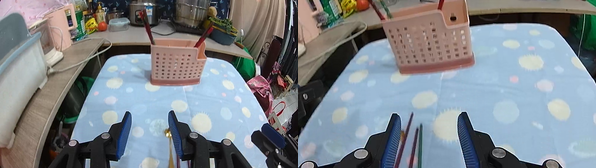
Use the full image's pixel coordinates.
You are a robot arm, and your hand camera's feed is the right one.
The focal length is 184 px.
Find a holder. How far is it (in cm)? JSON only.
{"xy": [428, 40], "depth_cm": 38.4}
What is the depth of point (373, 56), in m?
0.565
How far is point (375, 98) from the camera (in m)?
0.404
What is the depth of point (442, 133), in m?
0.295
